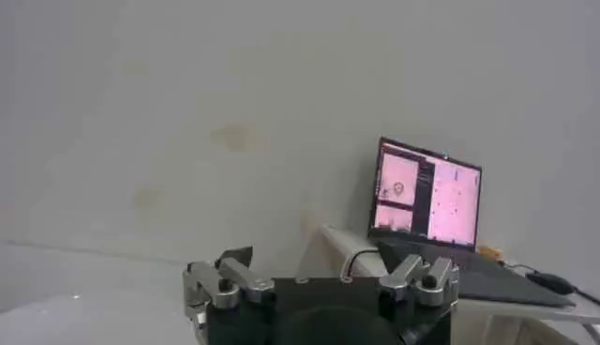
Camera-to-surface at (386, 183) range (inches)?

29.6 inches from the camera.

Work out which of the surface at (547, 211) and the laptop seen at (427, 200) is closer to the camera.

The laptop seen at (427, 200), by the look of it.

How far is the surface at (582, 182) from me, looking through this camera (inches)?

Approximately 42.6 inches.

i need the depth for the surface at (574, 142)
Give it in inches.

Close to 41.0 inches.

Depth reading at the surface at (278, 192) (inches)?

29.9 inches from the camera.

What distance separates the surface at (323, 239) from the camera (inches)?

I'd estimate 30.6 inches.

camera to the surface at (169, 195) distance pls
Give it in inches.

Its depth is about 27.0 inches.

